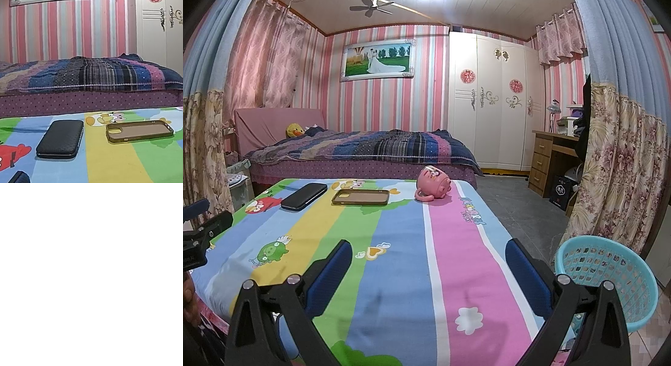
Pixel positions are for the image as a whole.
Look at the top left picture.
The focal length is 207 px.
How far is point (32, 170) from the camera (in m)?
0.332
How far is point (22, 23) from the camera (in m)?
2.807
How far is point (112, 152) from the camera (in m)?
0.399
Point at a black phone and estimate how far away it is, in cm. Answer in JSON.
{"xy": [60, 139], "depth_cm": 42.0}
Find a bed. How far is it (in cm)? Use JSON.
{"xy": [53, 83], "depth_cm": 121.9}
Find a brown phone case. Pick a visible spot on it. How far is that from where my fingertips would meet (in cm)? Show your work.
Where the fingertips would meet: at (113, 169), depth ~ 13.1 cm
Brown phone case: at (140, 131), depth ~ 47.7 cm
Ahead = object depth - fingertip depth = 47.7 - 13.1 = 34.6 cm
Right of the fingertips ~ 6.3 cm
Down from the fingertips ~ 0.1 cm
Total distance = sqrt(ahead**2 + right**2 + down**2) = sqrt(34.6**2 + 6.3**2 + 0.1**2) = 35.2 cm
